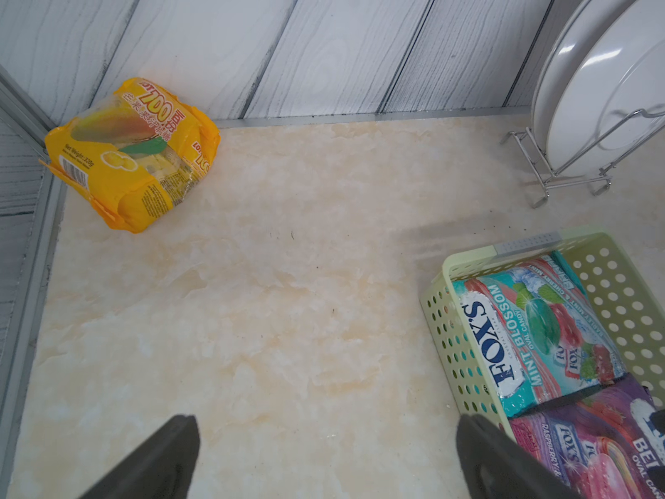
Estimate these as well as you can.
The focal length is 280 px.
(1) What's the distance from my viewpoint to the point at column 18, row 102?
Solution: ~34.7 cm
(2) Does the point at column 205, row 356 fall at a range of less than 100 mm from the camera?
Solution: No
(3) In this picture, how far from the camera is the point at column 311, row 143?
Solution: ~43.0 cm
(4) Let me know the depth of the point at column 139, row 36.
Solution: ~33.4 cm
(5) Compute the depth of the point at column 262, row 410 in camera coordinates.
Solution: ~27.7 cm
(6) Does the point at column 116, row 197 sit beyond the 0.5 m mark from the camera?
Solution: No
